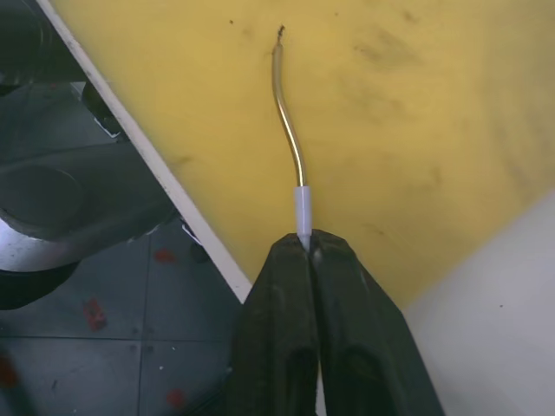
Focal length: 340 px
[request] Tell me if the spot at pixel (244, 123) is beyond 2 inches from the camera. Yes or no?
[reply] Yes.
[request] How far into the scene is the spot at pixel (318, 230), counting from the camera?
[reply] Approximately 10.5 centimeters.
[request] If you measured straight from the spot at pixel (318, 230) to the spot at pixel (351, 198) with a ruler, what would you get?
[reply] Approximately 1.8 centimeters.
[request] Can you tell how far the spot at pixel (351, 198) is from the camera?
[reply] Approximately 11.4 centimeters.
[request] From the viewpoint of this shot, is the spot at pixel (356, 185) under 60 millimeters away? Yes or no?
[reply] No.
